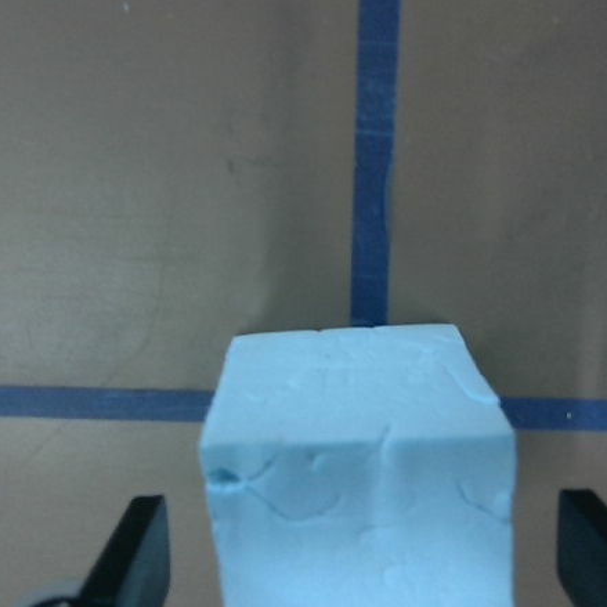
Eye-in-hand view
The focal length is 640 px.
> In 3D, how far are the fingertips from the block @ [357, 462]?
Approx. 4.5 cm
